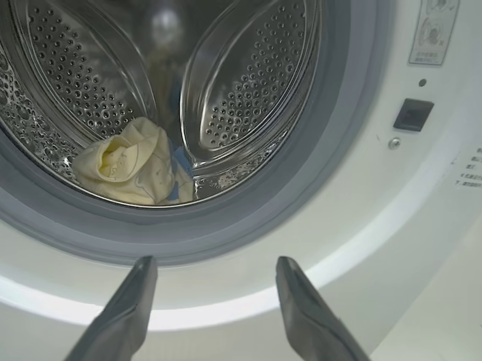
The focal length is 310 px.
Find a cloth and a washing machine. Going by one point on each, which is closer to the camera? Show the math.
Cloth: pixel (128, 169), depth ≈ 31.5 cm
Washing machine: pixel (351, 111), depth ≈ 21.5 cm
Comparison: 21.5 < 31.5
Closer: washing machine
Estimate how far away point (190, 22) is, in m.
0.484
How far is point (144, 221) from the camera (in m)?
0.307
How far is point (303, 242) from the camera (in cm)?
29.1
